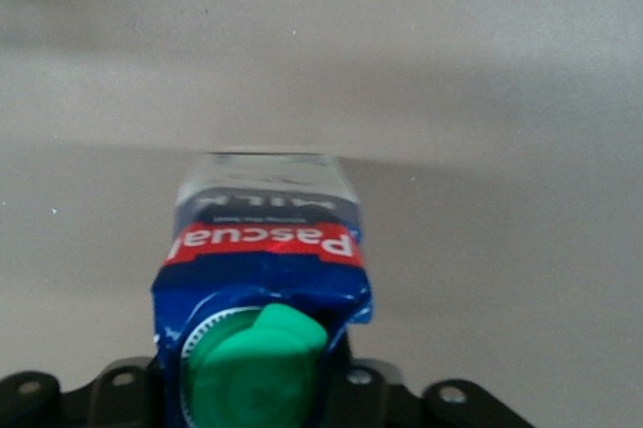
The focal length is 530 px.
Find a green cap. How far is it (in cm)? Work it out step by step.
Position in the image: (253, 377)
Opposite edges: (180, 381), (317, 381)
Size in the image = 317 − 180 = 137 px
Actual size ≈ 3.0 cm
Depth = focal length × actual size / size in the image = 530 × 3.0 / 137 = 11.6 cm
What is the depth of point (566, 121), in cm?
30.6
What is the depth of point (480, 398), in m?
0.102
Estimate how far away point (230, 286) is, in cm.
11.7
